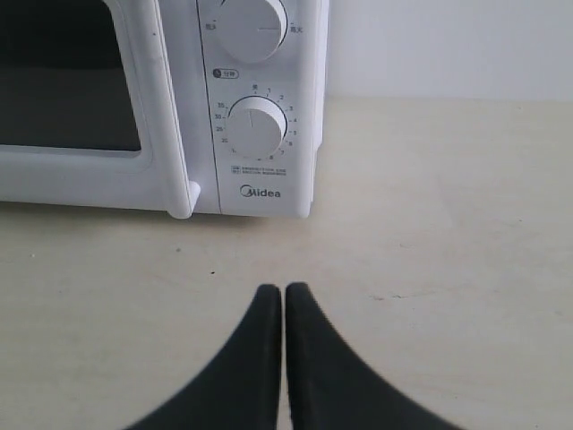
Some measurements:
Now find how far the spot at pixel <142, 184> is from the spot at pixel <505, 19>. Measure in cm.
49.9 centimeters.
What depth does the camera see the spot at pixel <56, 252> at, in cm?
39.1 centimeters.
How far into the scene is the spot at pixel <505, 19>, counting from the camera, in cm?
57.4 centimeters.
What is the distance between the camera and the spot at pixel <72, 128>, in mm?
376 millimeters.
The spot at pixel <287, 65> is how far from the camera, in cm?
30.9 centimeters.
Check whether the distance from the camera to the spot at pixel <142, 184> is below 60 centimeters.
Yes.
